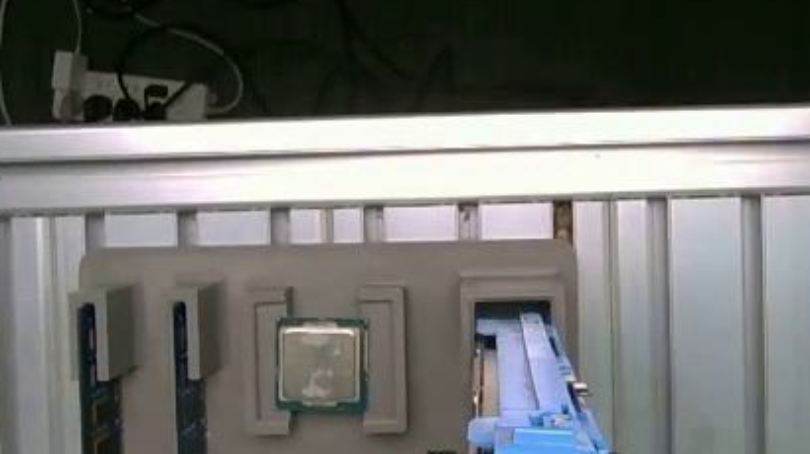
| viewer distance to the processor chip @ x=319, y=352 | 31.0 cm |
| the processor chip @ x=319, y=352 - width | 3.4 cm |
